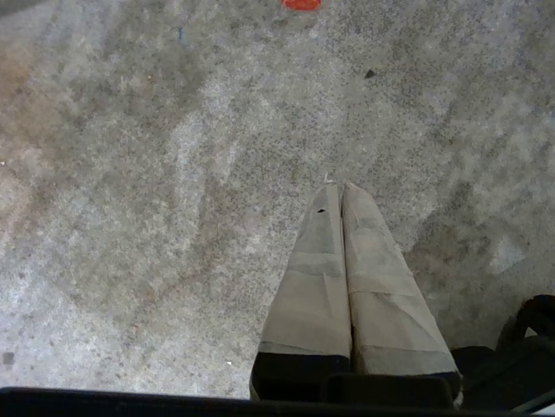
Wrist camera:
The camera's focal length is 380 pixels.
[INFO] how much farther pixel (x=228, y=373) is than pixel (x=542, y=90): 11 centimetres
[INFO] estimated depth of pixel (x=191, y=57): 51 centimetres
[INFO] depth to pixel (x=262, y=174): 52 centimetres
